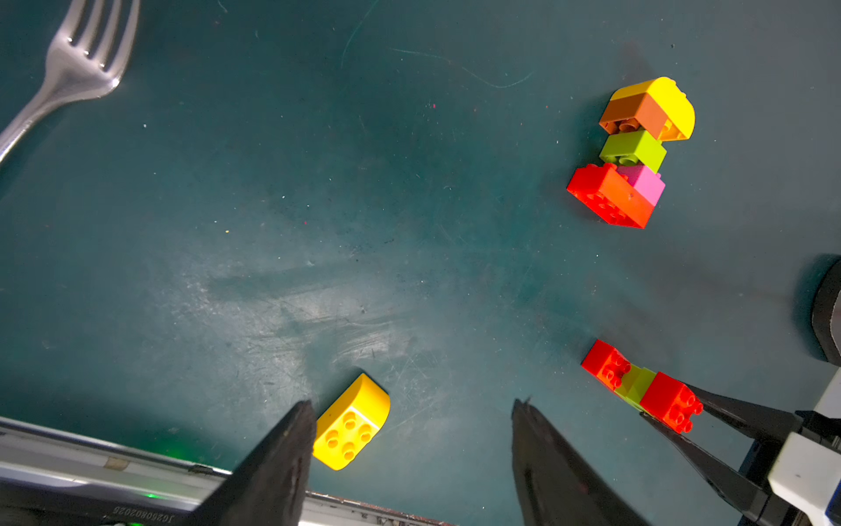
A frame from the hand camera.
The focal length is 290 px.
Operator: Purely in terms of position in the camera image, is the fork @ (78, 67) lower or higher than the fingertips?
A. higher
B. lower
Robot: A
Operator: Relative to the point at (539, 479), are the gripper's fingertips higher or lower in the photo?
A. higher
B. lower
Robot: A
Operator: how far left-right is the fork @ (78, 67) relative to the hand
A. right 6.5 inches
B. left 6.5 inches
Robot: B
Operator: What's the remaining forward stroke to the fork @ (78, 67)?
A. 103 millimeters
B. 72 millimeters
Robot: A
